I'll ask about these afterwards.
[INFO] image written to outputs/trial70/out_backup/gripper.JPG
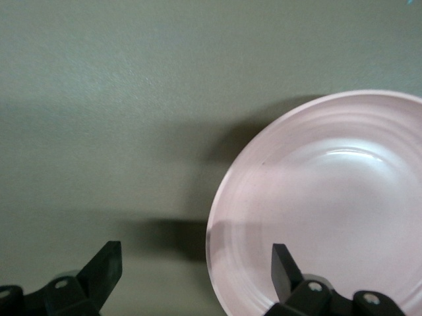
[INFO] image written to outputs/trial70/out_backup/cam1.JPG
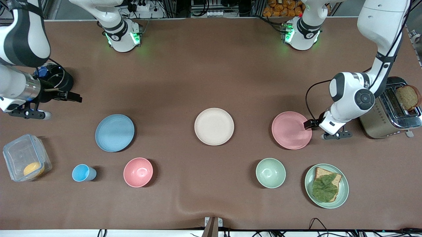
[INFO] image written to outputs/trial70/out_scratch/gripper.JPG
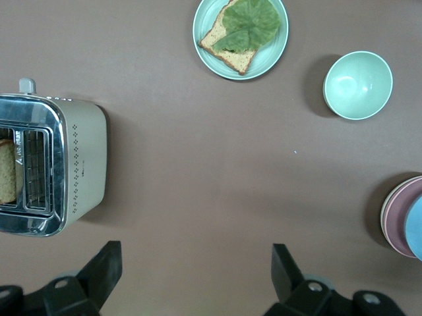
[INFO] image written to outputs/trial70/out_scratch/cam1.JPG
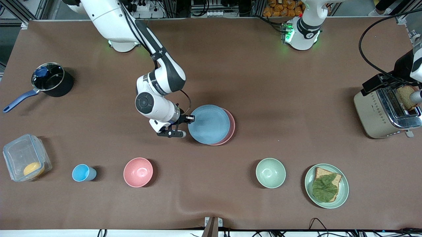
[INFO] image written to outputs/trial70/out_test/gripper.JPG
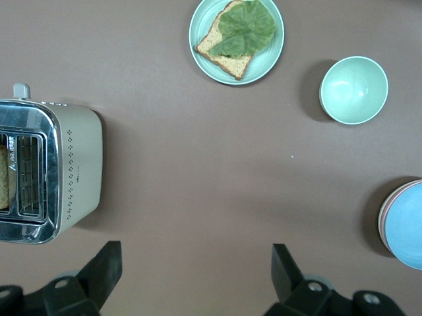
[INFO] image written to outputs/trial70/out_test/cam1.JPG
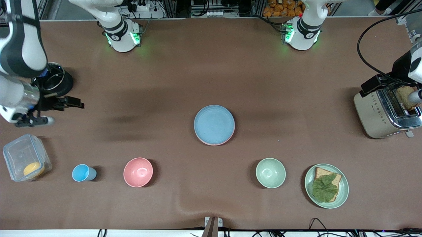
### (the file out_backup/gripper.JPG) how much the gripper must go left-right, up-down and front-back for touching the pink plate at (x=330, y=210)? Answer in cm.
right by 9.8, then up by 2.2, then forward by 2.8

